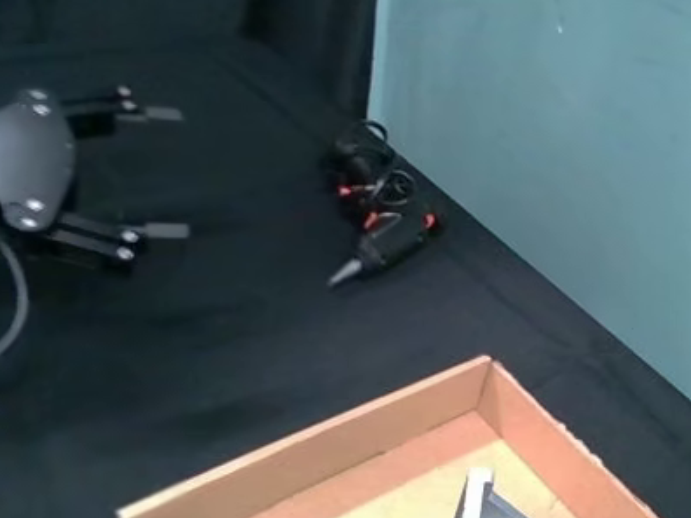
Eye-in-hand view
[INFO] camera proximity the spot at pixel column 194, row 175 vs the spot at pixel column 292, row 91: spot at pixel column 194, row 175
[INFO] direct distance the spot at pixel column 185, row 110–the spot at pixel column 292, row 91 (cm): 11.3
[INFO] 3D distance between the spot at pixel column 0, row 168 and the spot at pixel column 194, row 175 (cm): 23.9
[INFO] distance from camera to the spot at pixel column 0, row 168 (cm): 32.8
